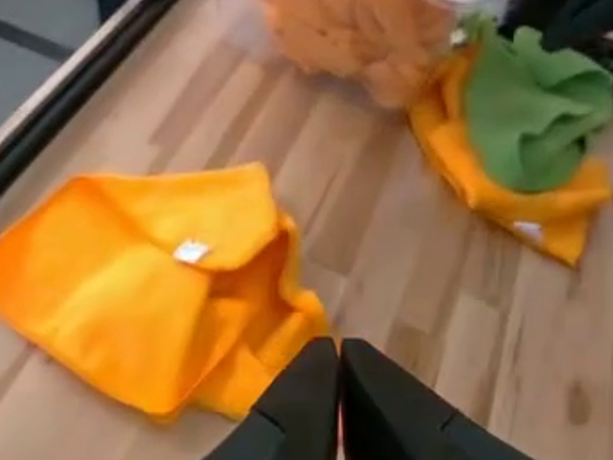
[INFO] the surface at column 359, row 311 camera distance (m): 0.446
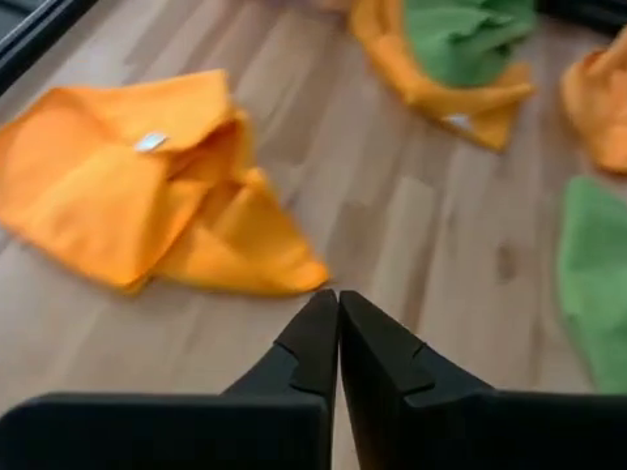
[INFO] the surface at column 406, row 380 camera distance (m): 0.062
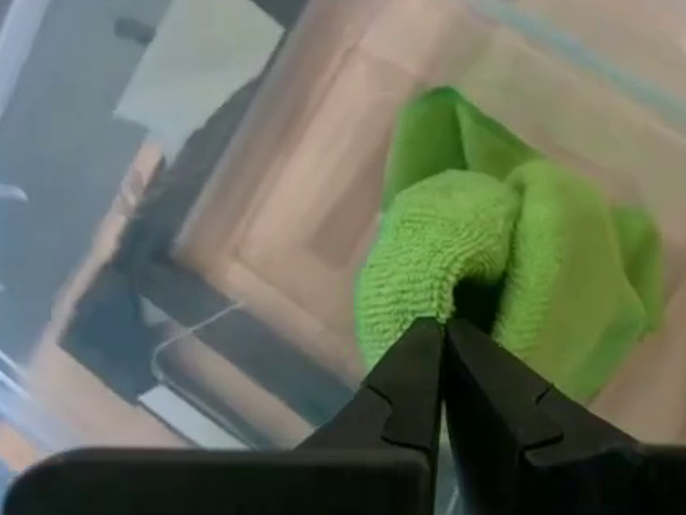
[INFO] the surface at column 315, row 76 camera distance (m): 0.285
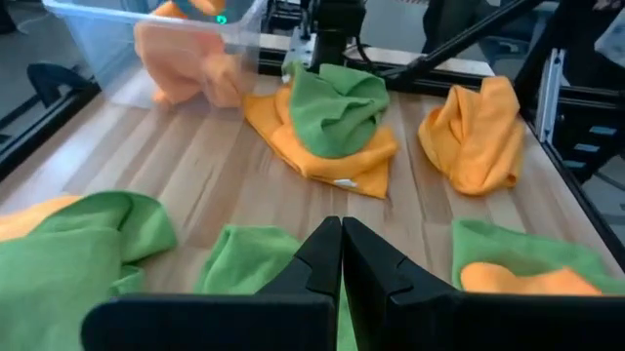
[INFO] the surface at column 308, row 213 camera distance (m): 0.376
